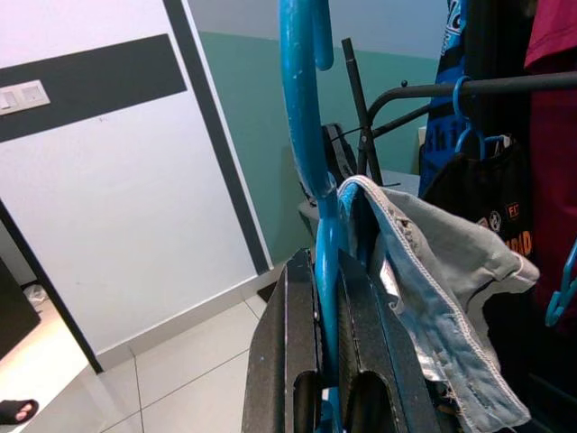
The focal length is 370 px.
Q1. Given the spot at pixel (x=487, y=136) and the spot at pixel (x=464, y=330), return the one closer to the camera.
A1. spot at pixel (x=464, y=330)

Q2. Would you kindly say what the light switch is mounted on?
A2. On the wall's dark stripe

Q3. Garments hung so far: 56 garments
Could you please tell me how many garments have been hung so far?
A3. So far, 56 garments have been hung.

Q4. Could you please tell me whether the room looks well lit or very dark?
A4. The room looks well lit, though the clothes on the right are in shadow.

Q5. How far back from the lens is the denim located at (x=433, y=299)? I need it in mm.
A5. 127

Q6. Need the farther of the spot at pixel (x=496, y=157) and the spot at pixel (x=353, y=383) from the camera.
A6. spot at pixel (x=496, y=157)

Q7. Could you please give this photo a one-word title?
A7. Laundry

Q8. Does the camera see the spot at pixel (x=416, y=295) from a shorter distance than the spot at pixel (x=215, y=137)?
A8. Yes

